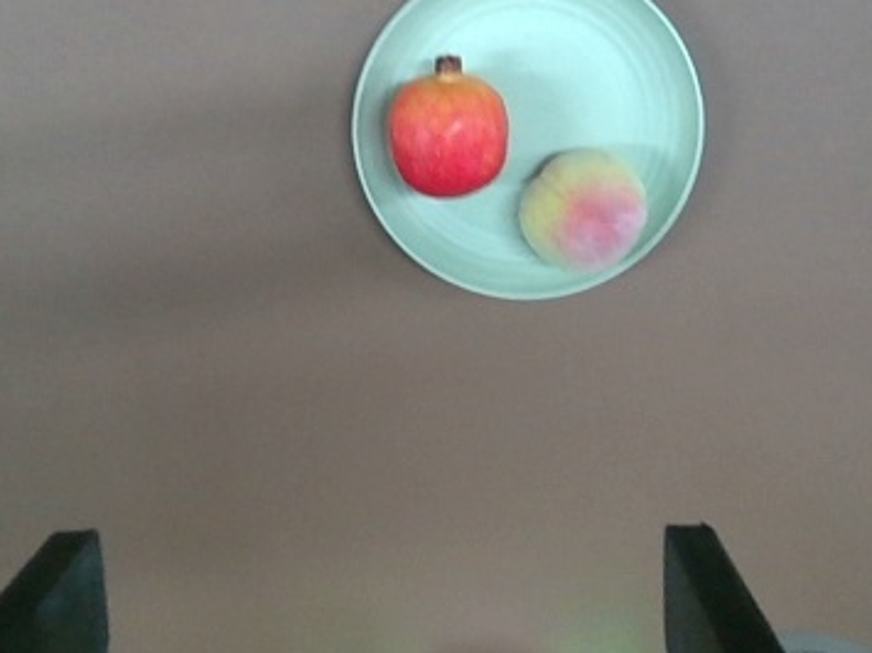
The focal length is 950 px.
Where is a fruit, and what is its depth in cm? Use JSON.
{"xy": [450, 114], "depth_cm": 55.3}
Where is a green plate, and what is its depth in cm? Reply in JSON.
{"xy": [585, 65], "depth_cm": 61.8}
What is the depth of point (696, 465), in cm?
69.5
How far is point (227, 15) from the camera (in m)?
0.619
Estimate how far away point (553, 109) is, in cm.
62.7
